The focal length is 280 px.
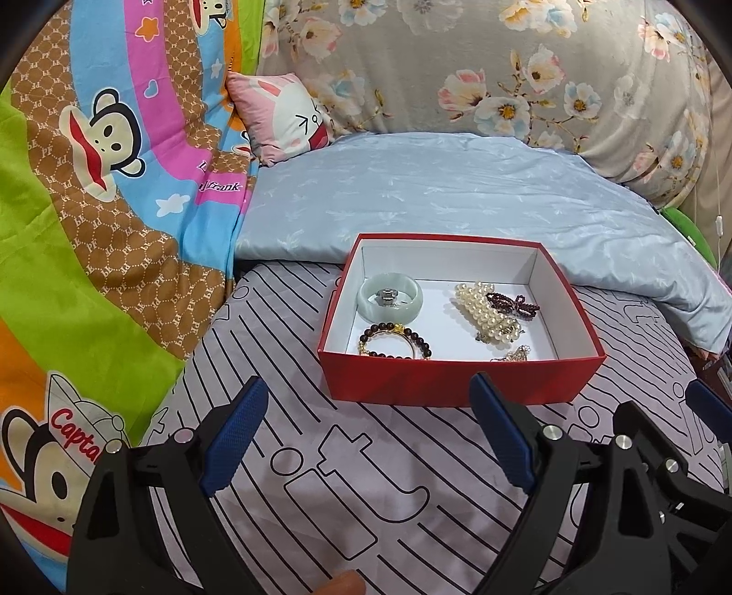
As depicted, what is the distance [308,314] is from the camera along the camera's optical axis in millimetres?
313

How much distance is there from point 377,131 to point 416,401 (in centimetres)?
103.3

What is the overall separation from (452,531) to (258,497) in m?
0.143

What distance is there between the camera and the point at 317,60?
749mm

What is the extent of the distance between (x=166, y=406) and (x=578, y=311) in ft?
1.350

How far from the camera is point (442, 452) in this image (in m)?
0.186

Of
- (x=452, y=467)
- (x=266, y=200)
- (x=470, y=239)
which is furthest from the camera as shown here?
(x=266, y=200)

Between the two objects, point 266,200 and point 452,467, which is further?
point 266,200

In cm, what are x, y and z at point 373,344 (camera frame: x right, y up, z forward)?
(0.7, -4.7, 27.8)

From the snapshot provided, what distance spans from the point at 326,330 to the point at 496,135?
1.054m

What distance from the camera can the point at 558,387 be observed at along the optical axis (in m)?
0.185

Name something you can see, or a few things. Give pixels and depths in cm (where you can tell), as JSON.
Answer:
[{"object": "pink cartoon pillow", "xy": [284, 119], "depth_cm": 71.3}, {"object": "red box", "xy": [439, 380], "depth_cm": 19.1}, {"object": "bed", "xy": [366, 494], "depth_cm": 16.6}, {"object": "dark beaded bracelet", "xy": [396, 342]}, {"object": "pale green bangle", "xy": [390, 299]}, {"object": "light blue quilt", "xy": [458, 202], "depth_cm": 45.7}]

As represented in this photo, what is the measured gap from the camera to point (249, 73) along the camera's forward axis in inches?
25.61

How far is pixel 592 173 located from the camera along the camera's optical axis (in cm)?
72.9

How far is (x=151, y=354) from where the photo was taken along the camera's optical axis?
0.911ft

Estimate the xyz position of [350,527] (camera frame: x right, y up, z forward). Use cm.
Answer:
(-1.1, -15.9, 14.7)

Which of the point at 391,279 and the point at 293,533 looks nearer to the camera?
the point at 293,533

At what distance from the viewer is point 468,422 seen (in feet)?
0.665
